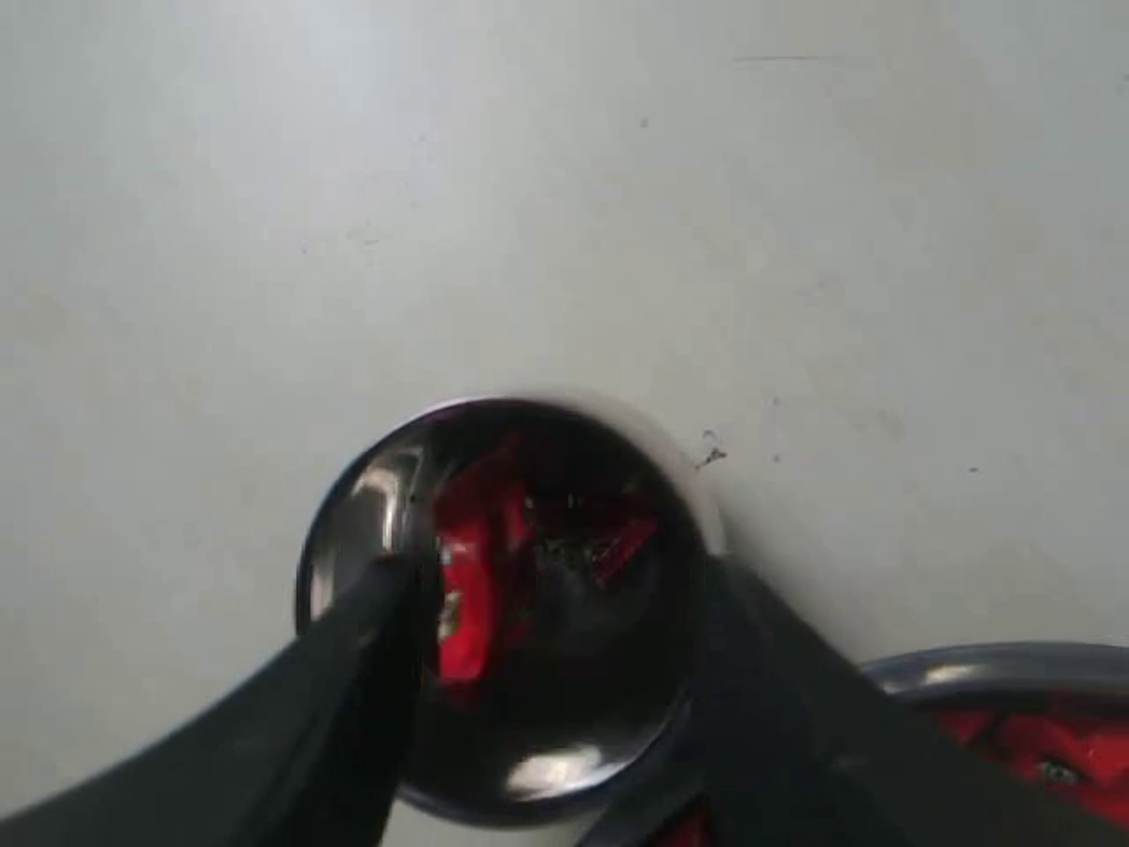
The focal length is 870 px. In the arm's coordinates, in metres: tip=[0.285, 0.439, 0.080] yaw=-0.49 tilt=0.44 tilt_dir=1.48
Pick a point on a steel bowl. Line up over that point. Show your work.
Steel bowl: at (577, 713)
Going straight down, the gripper lands at: (605, 556)
Error right in the picture ~ -0.002 m
Error up in the picture ~ -0.025 m
Picture right, in the arm's axes = (cos(yaw), sin(yaw)) = (cos(-0.49), sin(-0.49)) = (0.882, -0.471)
Picture up, in the arm's axes = (-sin(yaw), cos(yaw)) = (0.471, 0.882)
Move = error right * picture right + error up * picture up = -0.002 * (0.882, -0.471) + (-0.025) * (0.471, 0.882) = (-0.014, -0.021) m
New position = tip + move = (0.285, 0.439) + (-0.014, -0.021) = (0.271, 0.418) m
Length of the move = sqrt((-0.014)**2 + (-0.021)**2) = 0.025 m
Lined up before the move (within 0.02 m)? 0.025 >= 0.02, so no
